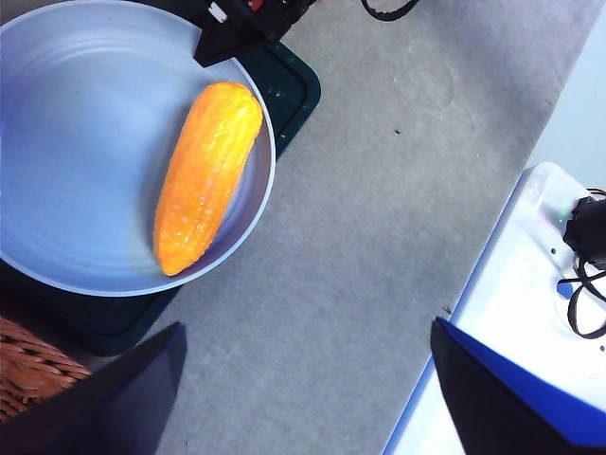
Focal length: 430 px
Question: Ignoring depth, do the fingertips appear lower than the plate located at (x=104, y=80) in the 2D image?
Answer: Yes.

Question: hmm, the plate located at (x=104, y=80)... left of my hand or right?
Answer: That's left.

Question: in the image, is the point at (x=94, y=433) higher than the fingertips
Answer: No.

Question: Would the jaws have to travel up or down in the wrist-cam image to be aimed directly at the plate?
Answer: Up.

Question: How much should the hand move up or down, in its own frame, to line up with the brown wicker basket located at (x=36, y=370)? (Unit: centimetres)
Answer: You need 8.1 cm down.

